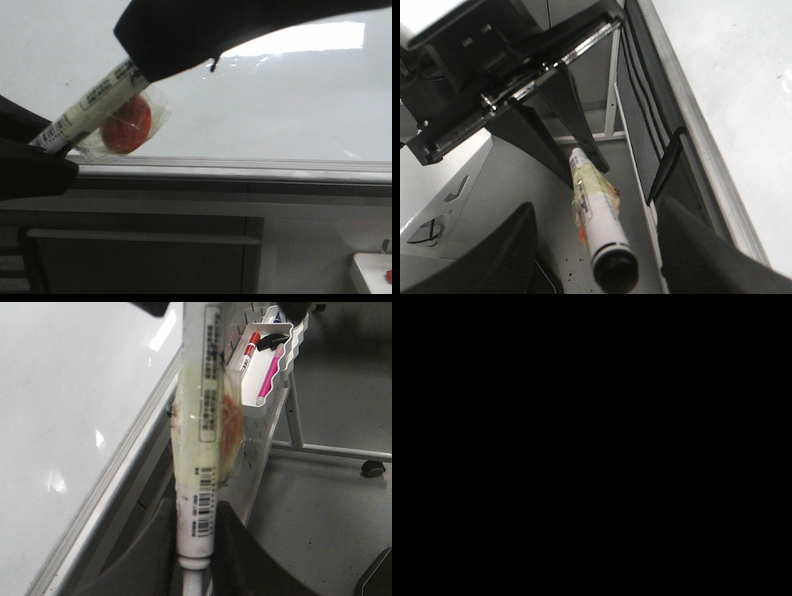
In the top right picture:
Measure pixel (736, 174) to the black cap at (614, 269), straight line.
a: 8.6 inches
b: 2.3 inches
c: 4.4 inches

a: 8.6 inches

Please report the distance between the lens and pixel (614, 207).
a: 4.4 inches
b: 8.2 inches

a: 4.4 inches

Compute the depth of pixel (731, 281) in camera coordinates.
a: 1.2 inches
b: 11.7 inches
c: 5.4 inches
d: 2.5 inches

d: 2.5 inches

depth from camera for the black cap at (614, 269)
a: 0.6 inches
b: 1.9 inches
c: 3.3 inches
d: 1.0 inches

c: 3.3 inches

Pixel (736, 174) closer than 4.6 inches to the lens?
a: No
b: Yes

a: No

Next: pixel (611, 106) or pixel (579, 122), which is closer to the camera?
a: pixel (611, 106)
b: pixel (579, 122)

b: pixel (579, 122)

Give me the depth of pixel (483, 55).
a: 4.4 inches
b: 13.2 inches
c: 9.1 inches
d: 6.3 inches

d: 6.3 inches

